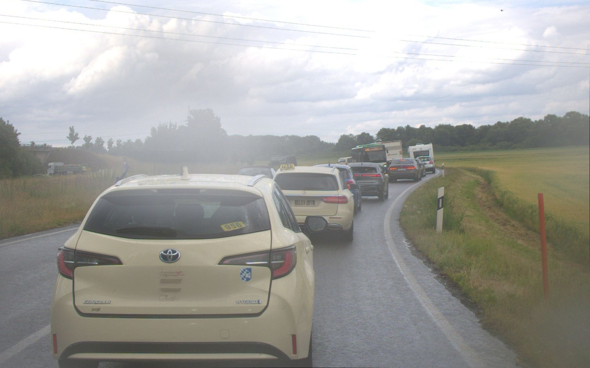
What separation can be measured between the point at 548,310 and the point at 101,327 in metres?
5.03

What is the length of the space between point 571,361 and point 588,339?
2.57ft

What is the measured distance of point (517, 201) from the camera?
145ft

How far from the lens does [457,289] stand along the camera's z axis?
1282 centimetres

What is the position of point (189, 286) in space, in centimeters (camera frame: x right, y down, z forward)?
(-62, 63, 631)

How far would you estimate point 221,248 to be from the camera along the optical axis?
6.43 m

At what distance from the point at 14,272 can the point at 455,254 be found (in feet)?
21.0

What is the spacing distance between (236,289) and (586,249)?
20.4m

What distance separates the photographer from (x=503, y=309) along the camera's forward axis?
10.4 m

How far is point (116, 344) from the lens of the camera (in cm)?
631

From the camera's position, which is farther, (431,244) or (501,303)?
(431,244)

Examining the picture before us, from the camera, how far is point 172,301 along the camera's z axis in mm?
6356

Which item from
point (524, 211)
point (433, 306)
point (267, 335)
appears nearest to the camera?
point (267, 335)

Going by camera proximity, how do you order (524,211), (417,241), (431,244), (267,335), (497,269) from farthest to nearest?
(524,211) > (417,241) > (431,244) > (497,269) > (267,335)

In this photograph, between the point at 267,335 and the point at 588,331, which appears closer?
the point at 267,335

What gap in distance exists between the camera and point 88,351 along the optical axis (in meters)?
6.42

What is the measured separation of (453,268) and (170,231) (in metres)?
7.47

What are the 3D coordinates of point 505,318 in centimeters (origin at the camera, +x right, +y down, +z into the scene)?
(198, 129, 986)

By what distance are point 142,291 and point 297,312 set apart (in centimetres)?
95

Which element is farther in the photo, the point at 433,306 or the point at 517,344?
the point at 433,306

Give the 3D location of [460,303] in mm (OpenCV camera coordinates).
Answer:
(1900, 1385, 11935)

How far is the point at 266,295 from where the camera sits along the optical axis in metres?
6.34

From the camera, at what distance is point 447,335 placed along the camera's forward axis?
9404 mm
